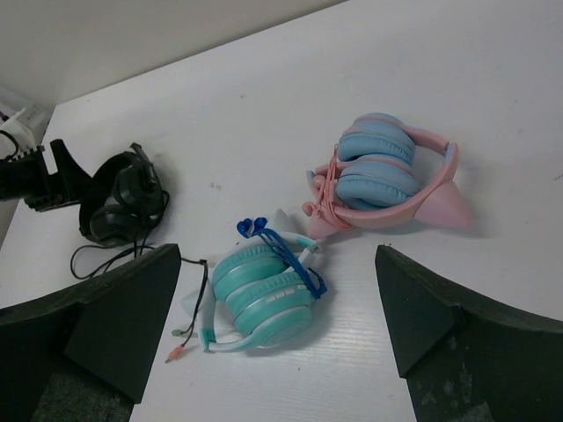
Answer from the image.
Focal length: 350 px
Grasp planning: width of the earcup @ 114,228?
A. 0.071 meters
B. 0.151 meters
Answer: A
How far is the earcup @ 114,228 located from the black headphones @ 127,178?
A. 0.077 meters
B. 0.115 meters
Answer: A
Find the depth of the black headphones @ 127,178.
A. 0.517 meters
B. 0.280 meters
Answer: A
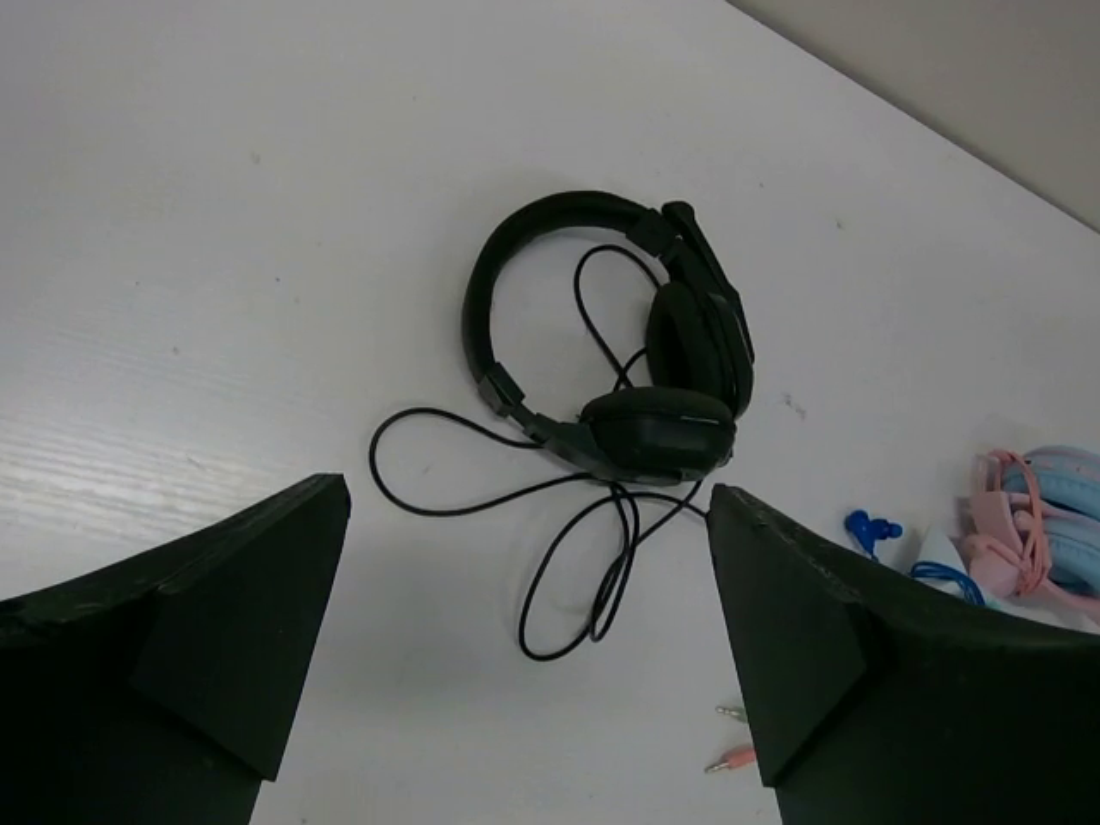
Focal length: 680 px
Grasp planning: width of the black headphones @ 666,433?
A. 0.092 meters
B. 0.049 meters
C. 0.026 meters
D. 0.173 meters
Answer: D
Find the depth of the black headphones @ 666,433.
A. 0.361 meters
B. 0.233 meters
Answer: A
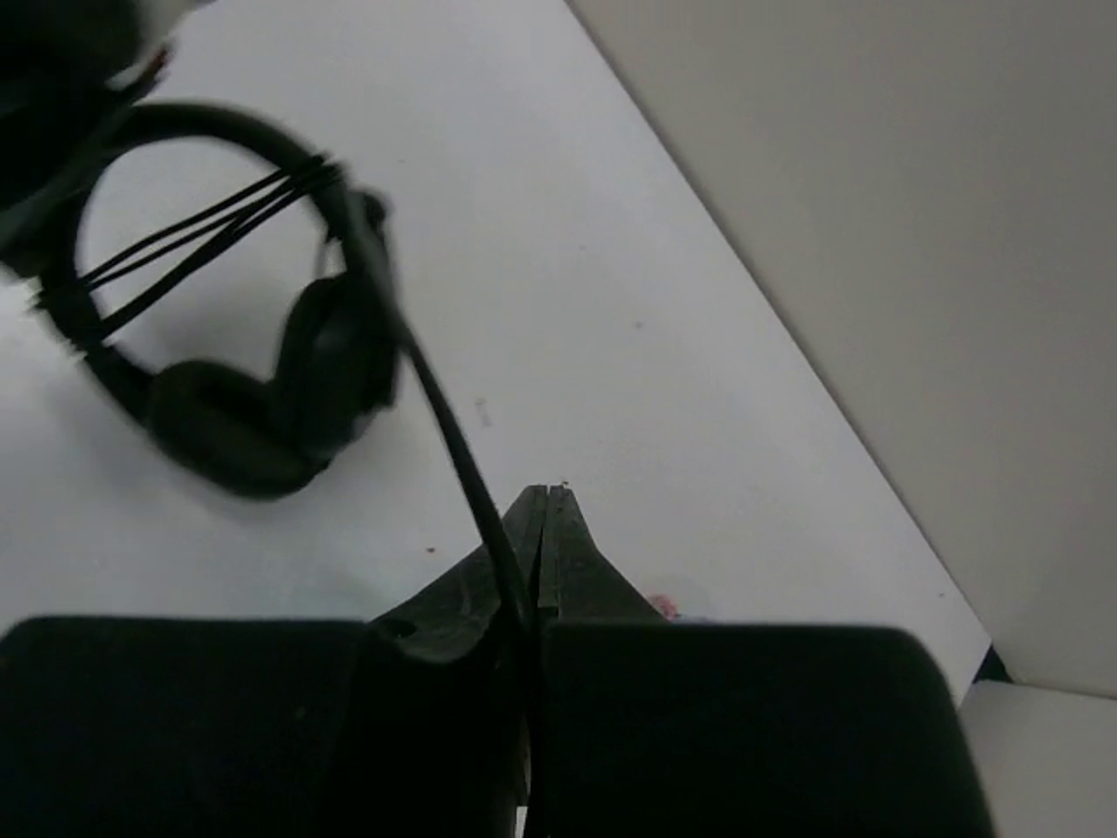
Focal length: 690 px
Find the depth of the earcup @ 206,409.
A. 2.313 meters
B. 0.638 meters
C. 0.335 meters
D. 1.215 meters
Answer: C
